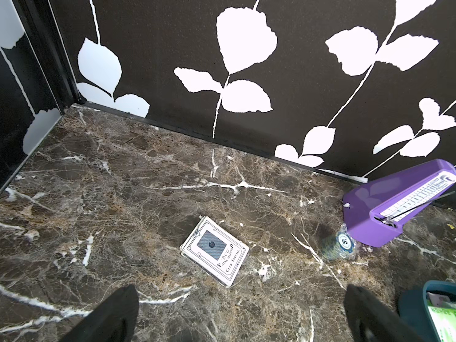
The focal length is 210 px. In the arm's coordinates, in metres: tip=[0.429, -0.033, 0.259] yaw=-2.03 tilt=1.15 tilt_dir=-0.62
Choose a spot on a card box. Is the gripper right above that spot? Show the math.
Card box: pixel (214, 251)
Going straight down, the gripper lands at: (185, 330)
Error right in the picture: about 0.026 m
Error up in the picture: about 0.096 m
Picture right, in the arm's axes = (cos(yaw), sin(yaw)) = (cos(-2.03), sin(-2.03)) = (-0.443, -0.896)
Picture up, in the arm's axes = (-sin(yaw), cos(yaw)) = (0.896, -0.443)
Move = error right * picture right + error up * picture up = 0.026 * (-0.443, -0.896) + 0.096 * (0.896, -0.443) = (0.074, -0.066) m
Goal = tip + move = (0.429, -0.033) + (0.074, -0.066) = (0.503, -0.099) m
Distance to move = sqrt(0.074^2 + (-0.066)^2) = 0.099 m
Lined up (within 0.02 m)? 0.099 >= 0.02, so no
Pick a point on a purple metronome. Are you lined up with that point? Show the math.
Purple metronome: pixel (398, 204)
Going straight down, the gripper lands at: (185, 330)
Error right in the picture: about 0.352 m
Error up in the picture: about 0.184 m
Picture right, in the arm's axes = (cos(yaw), sin(yaw)) = (cos(-2.03), sin(-2.03)) = (-0.443, -0.896)
Picture up, in the arm's axes = (-sin(yaw), cos(yaw)) = (0.896, -0.443)
Move = error right * picture right + error up * picture up = 0.352 * (-0.443, -0.896) + 0.184 * (0.896, -0.443) = (0.009, -0.397) m
Goal = tip + move = (0.429, -0.033) + (0.009, -0.397) = (0.438, -0.430) m
Distance to move = sqrt(0.009^2 + (-0.397)^2) = 0.397 m
Lined up (within 0.02 m)? 0.397 >= 0.02, so no
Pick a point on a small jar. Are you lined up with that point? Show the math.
Small jar: pixel (339, 244)
Going straight down, the gripper lands at: (185, 330)
Error right in the picture: about 0.246 m
Error up in the picture: about 0.121 m
Picture right, in the arm's axes = (cos(yaw), sin(yaw)) = (cos(-2.03), sin(-2.03)) = (-0.443, -0.896)
Picture up, in the arm's axes = (-sin(yaw), cos(yaw)) = (0.896, -0.443)
Move = error right * picture right + error up * picture up = 0.246 * (-0.443, -0.896) + 0.121 * (0.896, -0.443) = (-0.001, -0.274) m
Goal = tip + move = (0.429, -0.033) + (-0.001, -0.274) = (0.428, -0.307) m
Distance to move = sqrt((-0.001)^2 + (-0.274)^2) = 0.274 m
Lined up (within 0.02 m)? 0.274 >= 0.02, so no
